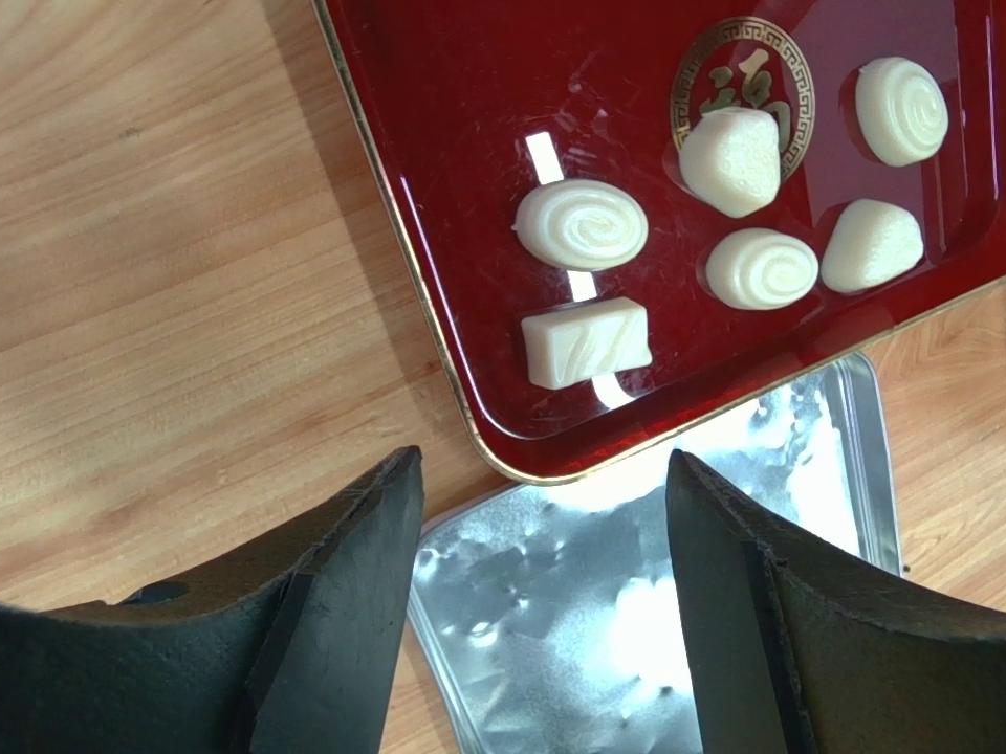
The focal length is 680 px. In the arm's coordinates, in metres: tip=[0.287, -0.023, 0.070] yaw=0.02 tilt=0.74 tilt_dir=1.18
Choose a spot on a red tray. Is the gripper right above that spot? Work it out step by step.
Red tray: at (471, 74)
Where the gripper would land: (487, 416)
Error right in the image: about -0.001 m
Error up in the image: about 0.093 m
Image right, in the arm's axes = (cos(yaw), sin(yaw)) = (cos(0.02), sin(0.02)) = (1.000, 0.020)
Image up, in the arm's axes = (-sin(yaw), cos(yaw)) = (-0.020, 1.000)
Move = error right * image right + error up * image up = -0.001 * (1.000, 0.020) + 0.093 * (-0.020, 1.000) = (-0.003, 0.093) m
New position = tip + move = (0.287, -0.023) + (-0.003, 0.093) = (0.284, 0.070) m
Length of the move = sqrt((-0.003)^2 + 0.093^2) = 0.093 m
Lined up (within 0.02 m)? 0.093 >= 0.02, so no
